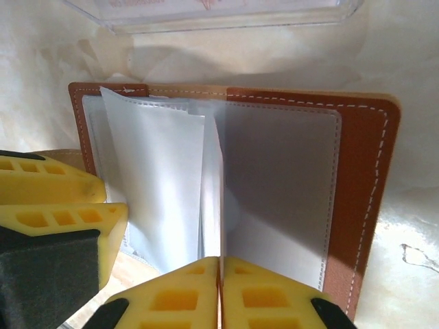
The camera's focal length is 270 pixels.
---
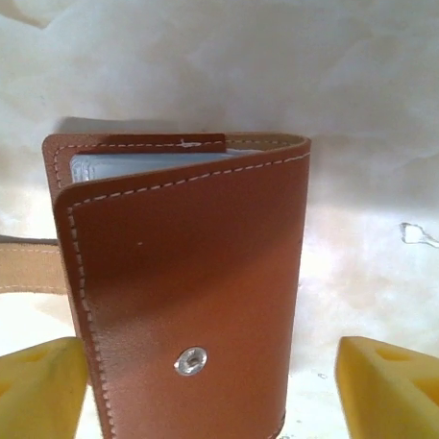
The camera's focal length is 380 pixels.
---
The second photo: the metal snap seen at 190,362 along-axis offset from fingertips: 0.2 inches
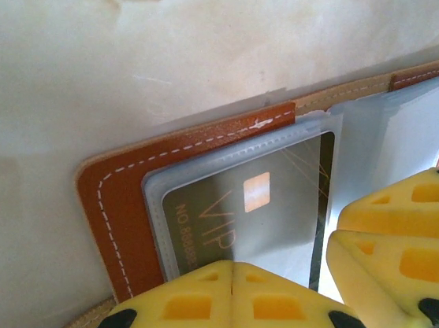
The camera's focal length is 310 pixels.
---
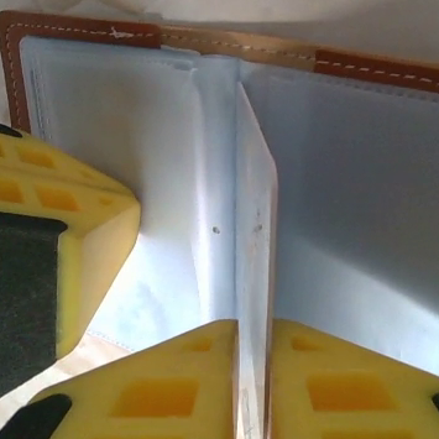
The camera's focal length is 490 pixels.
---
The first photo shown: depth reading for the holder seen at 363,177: 3.5 inches
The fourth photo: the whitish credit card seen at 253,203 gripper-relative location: right by 0.0 inches, up by 0.7 inches and forward by 0.9 inches
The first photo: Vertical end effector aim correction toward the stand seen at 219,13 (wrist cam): up
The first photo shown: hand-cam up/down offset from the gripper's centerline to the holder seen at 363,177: up by 1.2 inches
